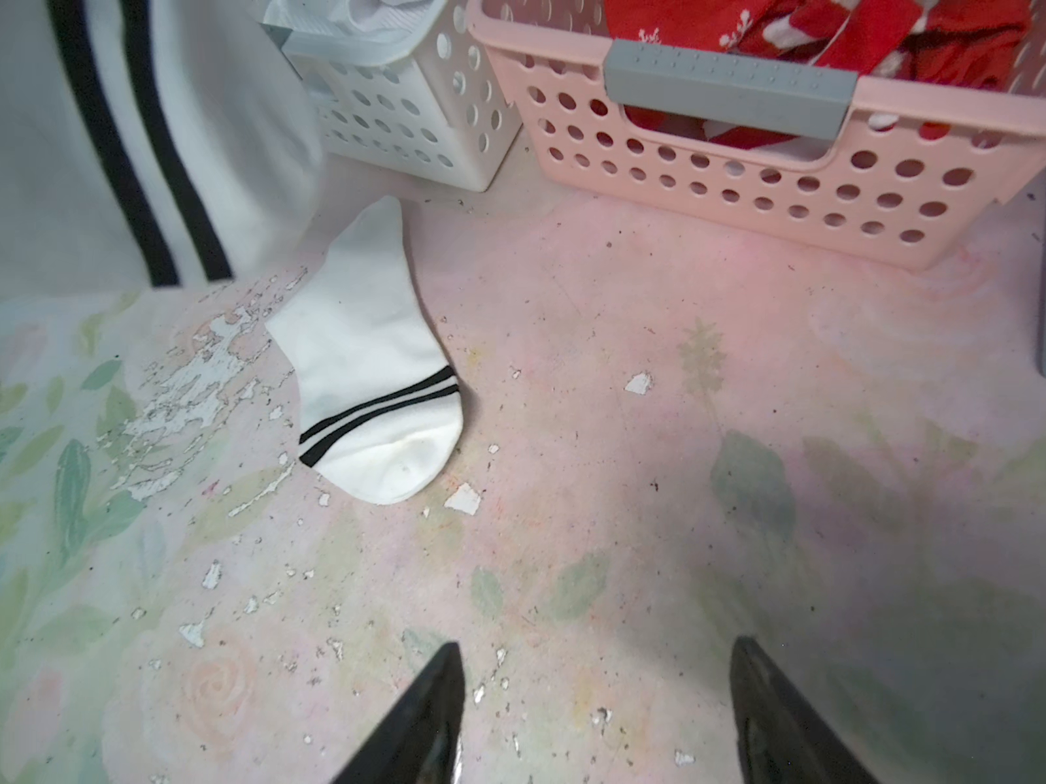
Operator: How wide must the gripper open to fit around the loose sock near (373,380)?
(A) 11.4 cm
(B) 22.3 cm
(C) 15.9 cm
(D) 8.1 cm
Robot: D
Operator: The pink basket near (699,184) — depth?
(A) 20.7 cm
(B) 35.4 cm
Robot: A
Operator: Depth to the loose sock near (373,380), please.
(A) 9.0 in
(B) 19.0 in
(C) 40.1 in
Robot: A
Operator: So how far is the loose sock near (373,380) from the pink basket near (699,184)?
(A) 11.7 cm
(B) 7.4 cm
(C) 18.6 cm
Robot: C
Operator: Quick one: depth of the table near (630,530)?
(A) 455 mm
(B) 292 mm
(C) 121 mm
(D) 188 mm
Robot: D
